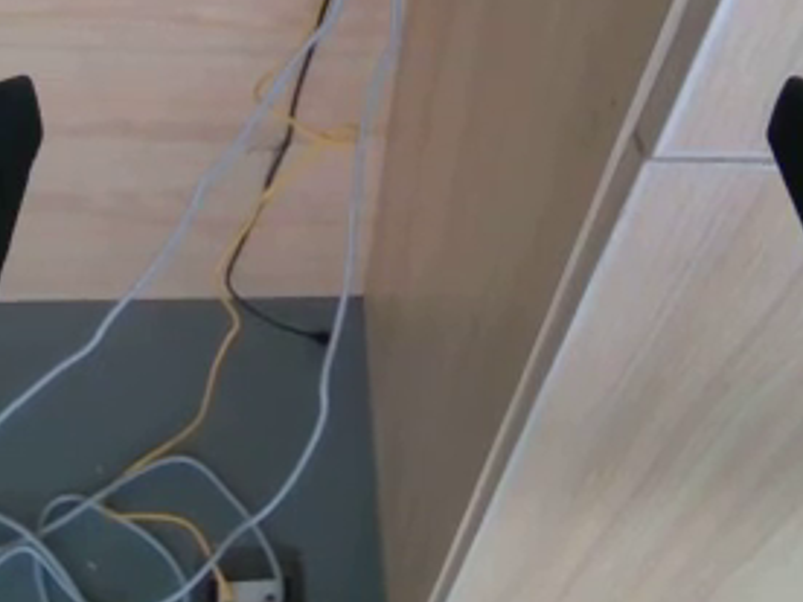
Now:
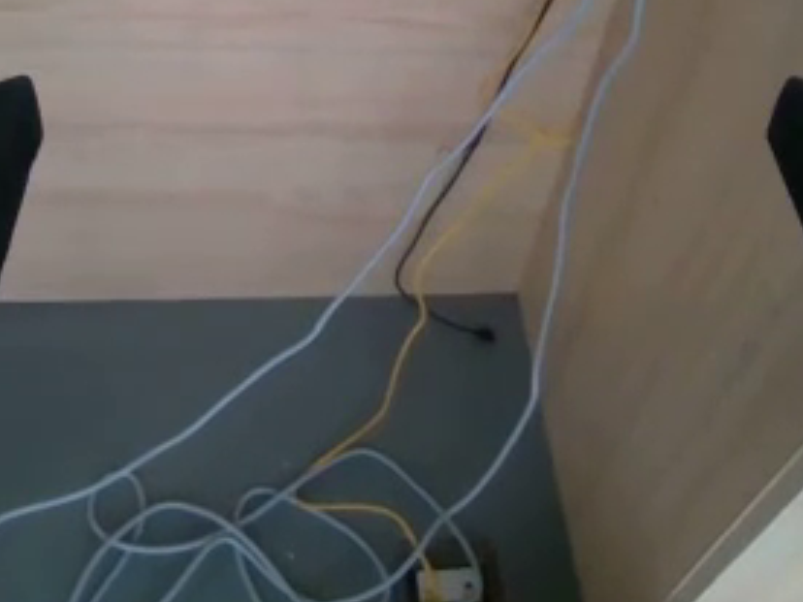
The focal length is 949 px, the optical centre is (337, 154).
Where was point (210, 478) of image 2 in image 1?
[16, 485]
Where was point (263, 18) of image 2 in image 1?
[37, 16]
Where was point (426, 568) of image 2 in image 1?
[221, 579]
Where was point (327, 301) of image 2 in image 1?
[166, 303]
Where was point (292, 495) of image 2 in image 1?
[99, 503]
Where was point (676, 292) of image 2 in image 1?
[430, 302]
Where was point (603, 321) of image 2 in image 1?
[398, 330]
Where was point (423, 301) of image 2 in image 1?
[263, 304]
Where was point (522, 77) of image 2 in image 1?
[316, 77]
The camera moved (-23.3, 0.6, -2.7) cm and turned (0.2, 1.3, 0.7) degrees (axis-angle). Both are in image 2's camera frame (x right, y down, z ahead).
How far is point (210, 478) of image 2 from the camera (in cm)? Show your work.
Same point in image 1: (16, 485)
Lens distortion: small
With the camera's turn undone = (16, 485) rotated by (-0.2, -1.3, -0.7) degrees = (-4, 495)
Disparity in x = -4 - 210 = -214 px
Pixels from centre = -4 - 337 = -341 px
Depth = (focal length × move right - pixels from centre × move ahead) / disparity = (949 × (-23.3) - (-341) × (-2.7)) / (-214) = (-22111.7 - 920.7) / (-214) = -23032.4 / (-214) = 107.6 cm
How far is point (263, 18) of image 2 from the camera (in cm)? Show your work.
Same point in image 1: (37, 16)
Lens distortion: small
With the camera's turn undone = (37, 16) rotated by (-0.2, -1.3, -0.7) degrees = (12, 22)
Disparity in x = 12 - 263 = -251 px
Pixels from centre = 12 - 337 = -325 px
Depth = (focal length × move right - pixels from centre × move ahead) / disparity = (949 × (-23.3) - (-325) × (-2.7)) / (-251) = (-22111.7 - 877.5) / (-251) = -22989.2 / (-251) = 91.6 cm
